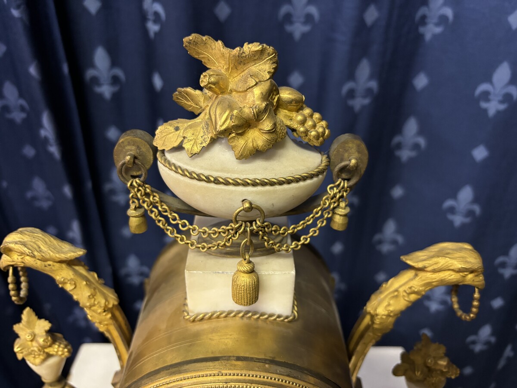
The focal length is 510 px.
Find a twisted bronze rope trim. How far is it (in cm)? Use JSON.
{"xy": [242, 180], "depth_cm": 23.1}
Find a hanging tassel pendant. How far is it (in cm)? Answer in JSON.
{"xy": [245, 284], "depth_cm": 24.6}
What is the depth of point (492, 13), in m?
0.342
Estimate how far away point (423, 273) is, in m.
0.270
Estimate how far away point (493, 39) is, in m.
0.348
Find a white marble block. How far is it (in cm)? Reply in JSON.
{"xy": [222, 271], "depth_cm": 26.0}
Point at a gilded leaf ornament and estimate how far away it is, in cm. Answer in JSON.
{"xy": [238, 103], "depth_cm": 23.2}
